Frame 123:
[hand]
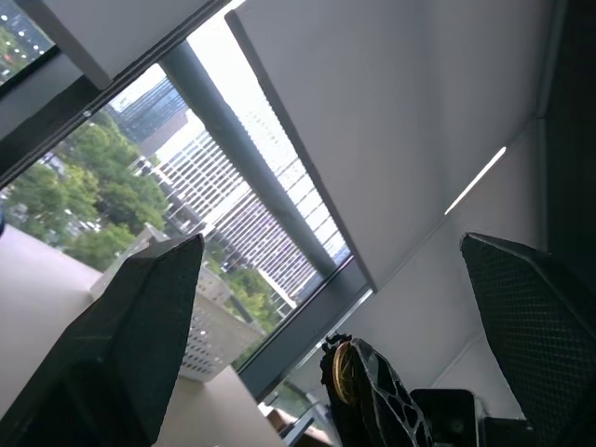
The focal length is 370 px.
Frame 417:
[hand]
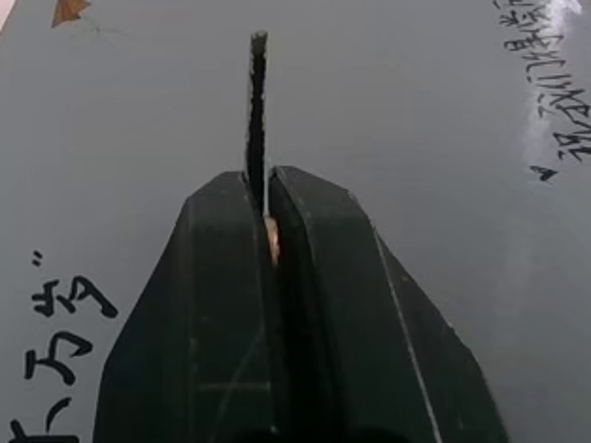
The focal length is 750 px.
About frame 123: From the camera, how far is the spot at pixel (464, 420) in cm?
20.6 centimeters
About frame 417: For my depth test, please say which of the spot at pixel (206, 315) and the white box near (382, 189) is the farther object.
The white box near (382, 189)
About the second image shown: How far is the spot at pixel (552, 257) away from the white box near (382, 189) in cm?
2.7 centimeters
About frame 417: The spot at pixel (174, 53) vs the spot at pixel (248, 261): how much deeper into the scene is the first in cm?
7.1 centimeters
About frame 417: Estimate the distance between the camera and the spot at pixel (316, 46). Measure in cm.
14.5 centimeters
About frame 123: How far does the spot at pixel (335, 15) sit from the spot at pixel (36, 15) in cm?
62.0 centimeters
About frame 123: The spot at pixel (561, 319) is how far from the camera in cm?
6.4 centimeters
